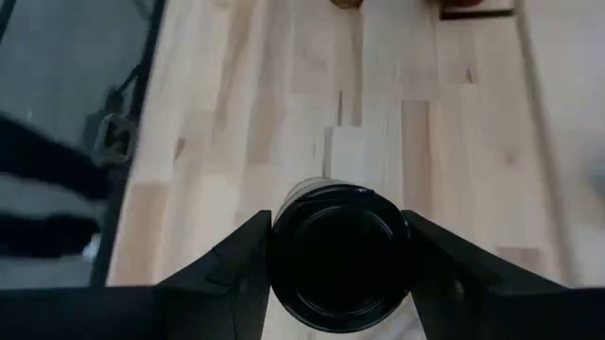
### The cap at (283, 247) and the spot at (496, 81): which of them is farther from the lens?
spot at (496, 81)

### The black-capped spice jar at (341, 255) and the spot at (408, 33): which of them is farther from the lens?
spot at (408, 33)

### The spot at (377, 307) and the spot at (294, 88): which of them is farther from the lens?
spot at (294, 88)

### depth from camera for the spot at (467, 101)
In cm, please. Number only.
34.4

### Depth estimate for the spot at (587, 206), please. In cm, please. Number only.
30.1

